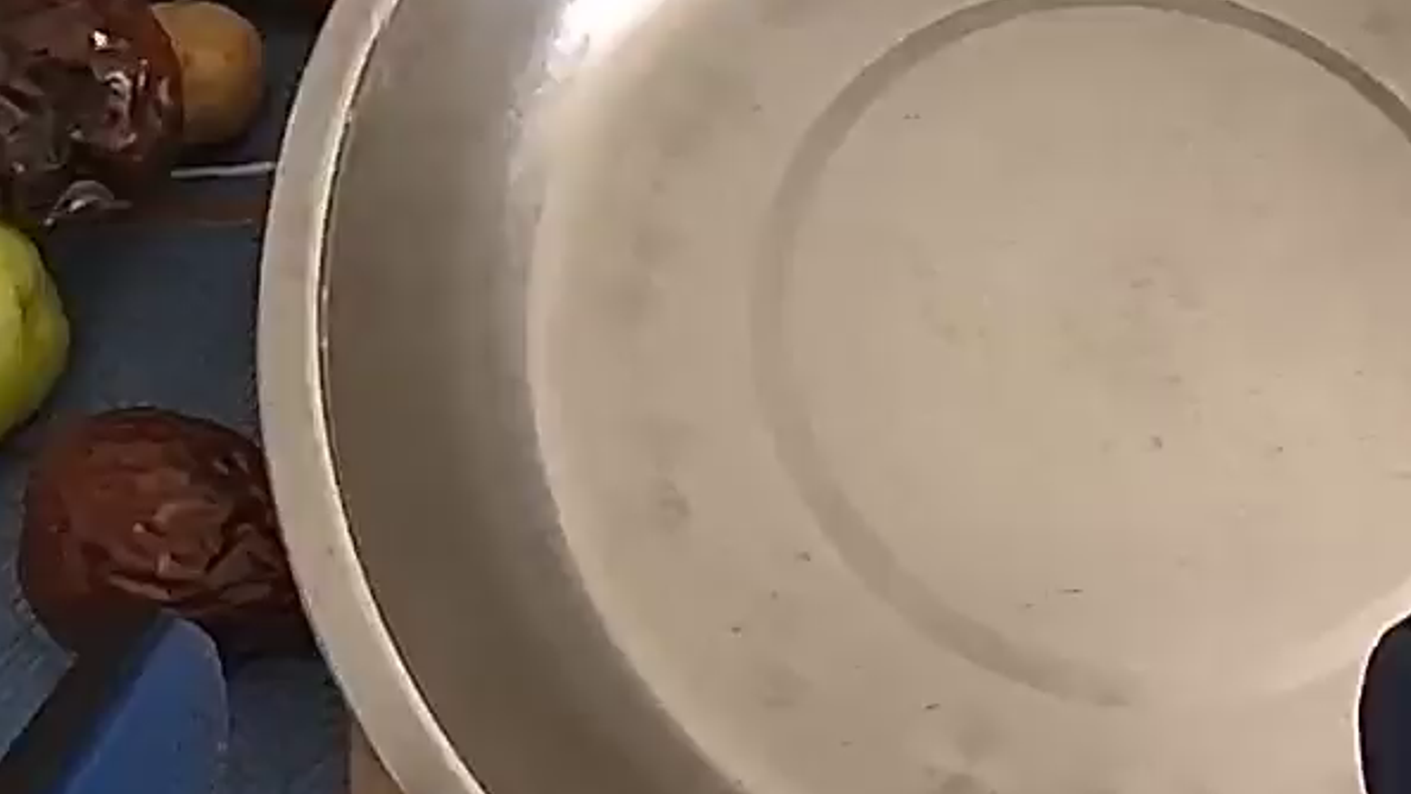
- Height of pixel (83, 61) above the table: 3.8 cm.
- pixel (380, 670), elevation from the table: 3.0 cm.
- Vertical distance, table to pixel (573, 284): 0.0 cm.
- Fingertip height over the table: 5.2 cm.
